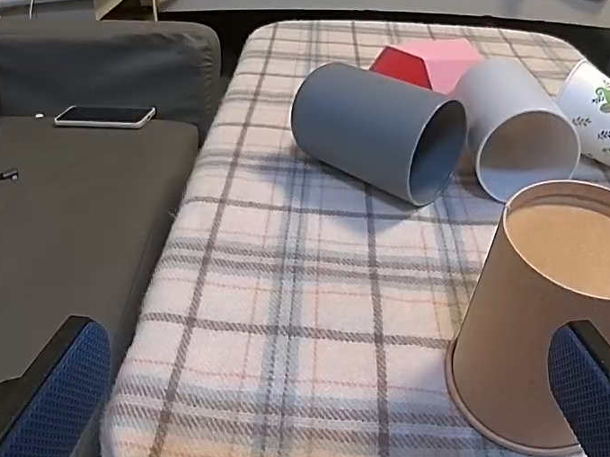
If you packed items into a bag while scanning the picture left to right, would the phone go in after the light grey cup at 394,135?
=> no
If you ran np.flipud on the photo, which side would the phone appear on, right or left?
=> left
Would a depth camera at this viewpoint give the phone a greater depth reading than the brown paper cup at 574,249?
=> yes
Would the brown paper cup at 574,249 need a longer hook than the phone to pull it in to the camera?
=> no
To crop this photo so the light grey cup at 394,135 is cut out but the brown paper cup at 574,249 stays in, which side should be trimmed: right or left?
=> left
